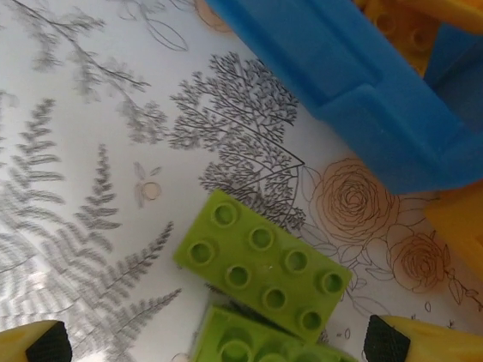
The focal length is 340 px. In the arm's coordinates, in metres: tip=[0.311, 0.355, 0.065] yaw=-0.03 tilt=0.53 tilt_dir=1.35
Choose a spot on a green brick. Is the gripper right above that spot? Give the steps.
Green brick: pixel (232, 246)
Spot straight below the gripper: (204, 299)
Gap right in the image: about 0.009 m
Gap up in the image: about 0.022 m
Image right, in the arm's axes = (cos(yaw), sin(yaw)) = (cos(-0.03), sin(-0.03)) = (1.000, -0.030)
Image up, in the arm's axes = (-sin(yaw), cos(yaw)) = (0.030, 1.000)
Move = gap right * image right + gap up * image up = 0.009 * (1.000, -0.030) + 0.022 * (0.030, 1.000) = (0.010, 0.022) m
Goal = tip + move = (0.311, 0.355) + (0.010, 0.022) = (0.321, 0.377) m
Distance to move = sqrt(0.010^2 + 0.022^2) = 0.024 m
Lined up (within 0.02 m)? 0.024 >= 0.02, so no
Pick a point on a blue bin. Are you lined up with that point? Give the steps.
Blue bin: pixel (329, 55)
Spot straight below the gripper: (204, 299)
Gap right in the image: about 0.035 m
Gap up in the image: about 0.080 m
Image right, in the arm's axes = (cos(yaw), sin(yaw)) = (cos(-0.03), sin(-0.03)) = (1.000, -0.030)
Image up, in the arm's axes = (-sin(yaw), cos(yaw)) = (0.030, 1.000)
Move = gap right * image right + gap up * image up = 0.035 * (1.000, -0.030) + 0.080 * (0.030, 1.000) = (0.037, 0.079) m
Goal = tip + move = (0.311, 0.355) + (0.037, 0.079) = (0.348, 0.434) m
Distance to move = sqrt(0.037^2 + 0.079^2) = 0.087 m
Lined up (within 0.02 m)? 0.087 >= 0.02, so no
